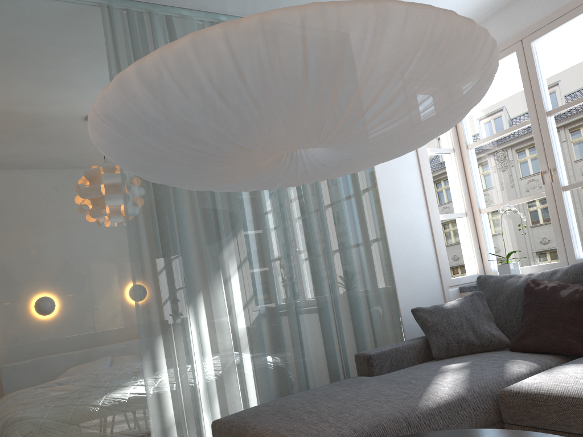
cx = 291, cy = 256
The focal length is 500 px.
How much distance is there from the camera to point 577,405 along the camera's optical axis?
6.29 feet

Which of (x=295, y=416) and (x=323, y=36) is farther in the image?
(x=295, y=416)

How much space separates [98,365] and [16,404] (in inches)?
15.3

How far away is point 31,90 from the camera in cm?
256

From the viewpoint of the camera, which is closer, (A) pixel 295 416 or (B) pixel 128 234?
(A) pixel 295 416

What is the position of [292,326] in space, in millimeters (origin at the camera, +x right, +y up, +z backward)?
(9, -432, -3105)

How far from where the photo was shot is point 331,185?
3415 millimetres

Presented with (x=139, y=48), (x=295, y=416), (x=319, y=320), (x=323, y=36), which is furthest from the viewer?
(x=319, y=320)

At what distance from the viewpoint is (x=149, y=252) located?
8.97 ft

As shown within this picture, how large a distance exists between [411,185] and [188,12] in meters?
1.94

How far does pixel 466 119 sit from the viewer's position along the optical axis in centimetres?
3890

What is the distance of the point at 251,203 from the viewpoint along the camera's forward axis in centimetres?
309

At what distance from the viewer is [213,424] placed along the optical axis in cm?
254

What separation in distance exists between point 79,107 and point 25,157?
1.29 feet

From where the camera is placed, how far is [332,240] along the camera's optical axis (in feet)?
11.0

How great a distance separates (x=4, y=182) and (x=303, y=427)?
1.82m

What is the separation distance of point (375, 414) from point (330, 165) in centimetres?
103

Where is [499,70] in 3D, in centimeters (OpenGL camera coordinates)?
(1173, 1052, -2846)

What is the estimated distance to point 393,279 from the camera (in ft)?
11.7

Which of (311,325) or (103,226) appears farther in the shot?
(311,325)

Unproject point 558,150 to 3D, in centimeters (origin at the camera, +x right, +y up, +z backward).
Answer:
(1851, 735, -3494)

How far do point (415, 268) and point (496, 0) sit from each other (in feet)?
6.54

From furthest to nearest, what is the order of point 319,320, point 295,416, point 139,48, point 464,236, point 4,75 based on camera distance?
point 464,236 > point 319,320 > point 139,48 > point 4,75 > point 295,416
